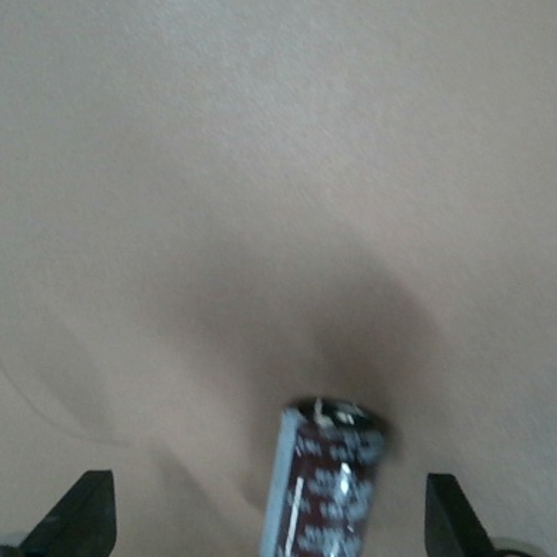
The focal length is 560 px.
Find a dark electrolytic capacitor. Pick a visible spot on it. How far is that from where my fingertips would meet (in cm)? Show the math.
Where the fingertips would meet: at (269, 505), depth: about 16.4 cm
Dark electrolytic capacitor: at (330, 443), depth: about 14.9 cm
Forward = object depth - fingertip depth = 14.9 - 16.4 = -1.5 cm
Right of the fingertips: about 1.7 cm
Down from the fingertips: about -2.2 cm
Total distance = sqrt(forward^2 + right^2 + down^2) = sqrt((-1.5)^2 + 1.7^2 + (-2.2)^2) = 3.2 cm
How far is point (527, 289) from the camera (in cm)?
16.0
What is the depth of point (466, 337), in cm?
16.4
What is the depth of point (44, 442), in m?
0.183
